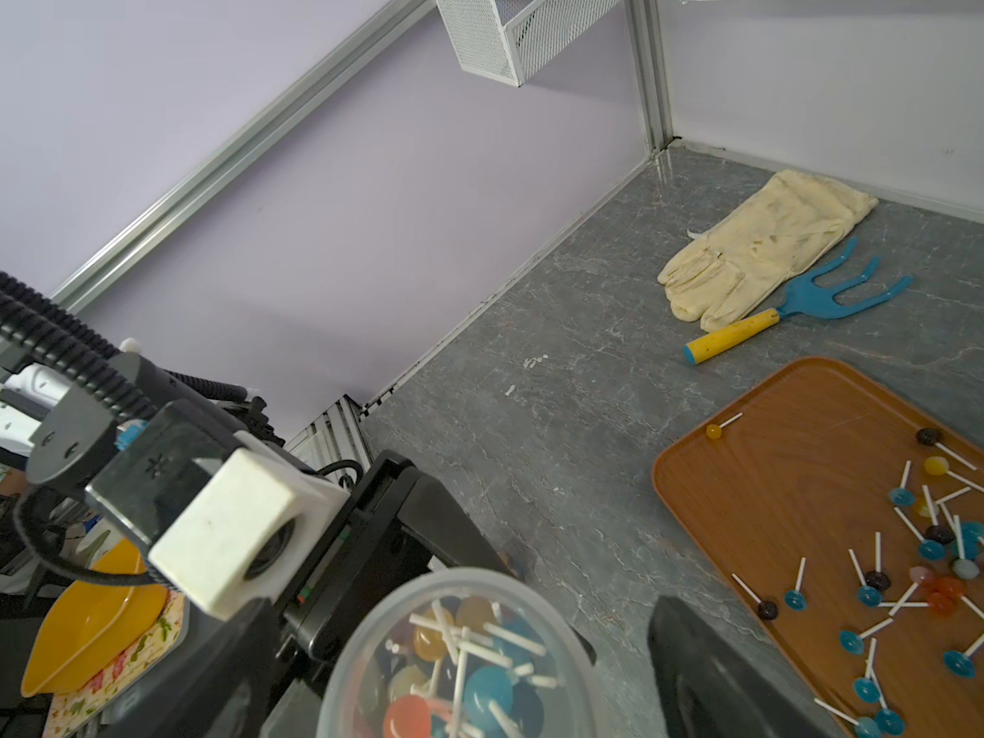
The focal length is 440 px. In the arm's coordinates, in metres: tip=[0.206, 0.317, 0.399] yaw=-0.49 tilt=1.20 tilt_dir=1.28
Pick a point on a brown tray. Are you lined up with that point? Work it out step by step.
Brown tray: at (774, 493)
Spot straight below the gripper: (675, 730)
Offset right in the image ≈ 0.137 m
Offset up in the image ≈ 0.164 m
Image right, in the arm's axes = (cos(yaw), sin(yaw)) = (cos(-0.49), sin(-0.49)) = (0.882, -0.471)
Image up, in the arm's axes = (-sin(yaw), cos(yaw)) = (0.471, 0.882)
Move = offset right × image right + offset up × image up = 0.137 × (0.882, -0.471) + 0.164 × (0.471, 0.882) = (0.198, 0.080) m
New position = tip + move = (0.206, 0.317) + (0.198, 0.080) = (0.404, 0.397) m
Distance to move = √(0.198² + 0.080²) = 0.214 m
Lined up (within 0.02 m)? 0.214 ≥ 0.02, so no
